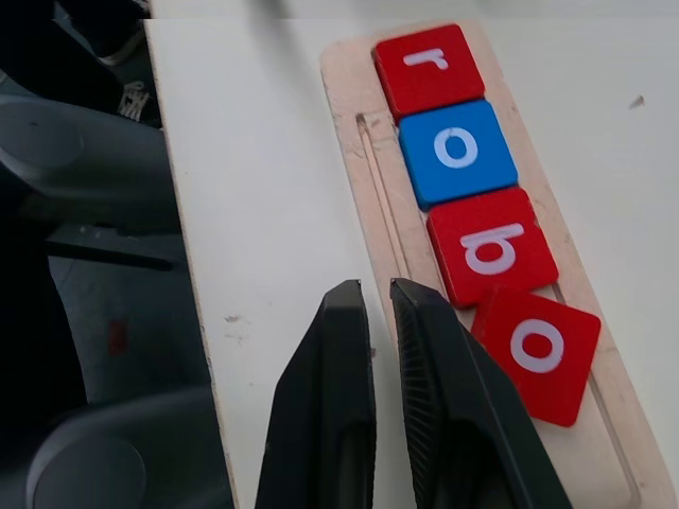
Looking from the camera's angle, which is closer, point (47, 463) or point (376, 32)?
point (376, 32)

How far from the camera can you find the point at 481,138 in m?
0.136

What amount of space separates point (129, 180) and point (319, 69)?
0.833 ft

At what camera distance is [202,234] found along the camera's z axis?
0.146 meters

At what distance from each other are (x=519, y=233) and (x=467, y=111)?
0.145 ft

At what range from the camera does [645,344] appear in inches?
5.06

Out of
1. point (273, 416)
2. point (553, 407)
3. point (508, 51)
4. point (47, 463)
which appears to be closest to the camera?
point (273, 416)

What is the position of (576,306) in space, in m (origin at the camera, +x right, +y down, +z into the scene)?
(0.075, 0.016, 0.129)

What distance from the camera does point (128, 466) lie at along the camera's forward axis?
24.8cm

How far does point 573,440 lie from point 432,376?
83 millimetres

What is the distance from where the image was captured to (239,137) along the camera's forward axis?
15.4cm

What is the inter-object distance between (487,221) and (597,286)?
43 mm

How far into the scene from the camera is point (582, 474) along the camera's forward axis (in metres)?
0.117

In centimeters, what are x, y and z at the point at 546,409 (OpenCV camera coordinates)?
(5.8, 4.3, 11.5)

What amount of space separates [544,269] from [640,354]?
0.133 feet

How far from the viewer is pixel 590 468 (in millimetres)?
118

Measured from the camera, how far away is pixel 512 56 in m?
0.156

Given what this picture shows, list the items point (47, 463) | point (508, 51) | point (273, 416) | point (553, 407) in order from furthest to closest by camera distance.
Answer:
point (47, 463), point (508, 51), point (553, 407), point (273, 416)

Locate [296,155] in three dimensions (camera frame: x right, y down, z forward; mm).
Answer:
(-14, -36, 151)

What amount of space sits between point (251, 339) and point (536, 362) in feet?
0.281

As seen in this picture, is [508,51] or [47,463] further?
[47,463]

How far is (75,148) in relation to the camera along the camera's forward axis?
0.316 meters

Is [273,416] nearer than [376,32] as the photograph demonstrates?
Yes
